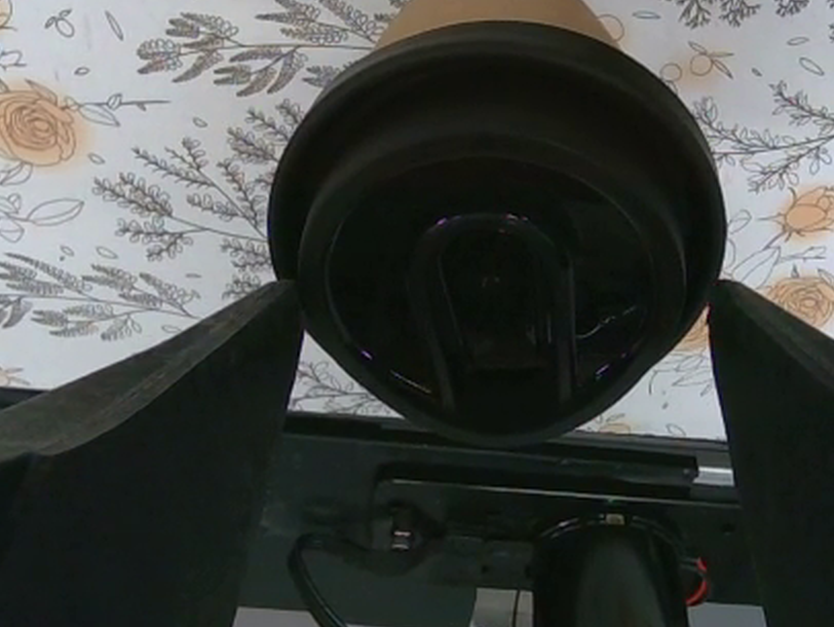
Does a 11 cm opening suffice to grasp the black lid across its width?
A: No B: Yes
B
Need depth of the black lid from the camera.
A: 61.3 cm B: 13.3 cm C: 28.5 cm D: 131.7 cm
B
